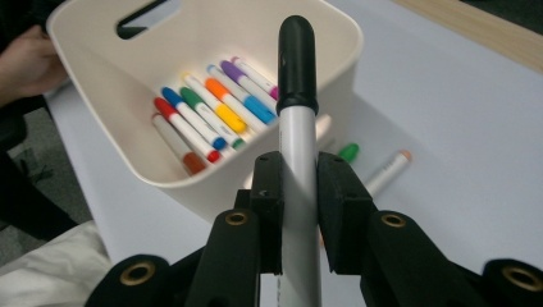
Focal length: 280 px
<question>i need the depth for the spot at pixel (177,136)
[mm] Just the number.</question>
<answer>331</answer>
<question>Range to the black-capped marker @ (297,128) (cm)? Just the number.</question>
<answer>10.5</answer>
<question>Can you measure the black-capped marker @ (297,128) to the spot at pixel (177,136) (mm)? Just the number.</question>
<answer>257</answer>
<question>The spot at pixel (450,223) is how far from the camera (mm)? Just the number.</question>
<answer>259</answer>
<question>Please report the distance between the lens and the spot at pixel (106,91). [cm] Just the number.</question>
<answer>28.2</answer>
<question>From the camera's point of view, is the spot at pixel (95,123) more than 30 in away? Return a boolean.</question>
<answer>False</answer>
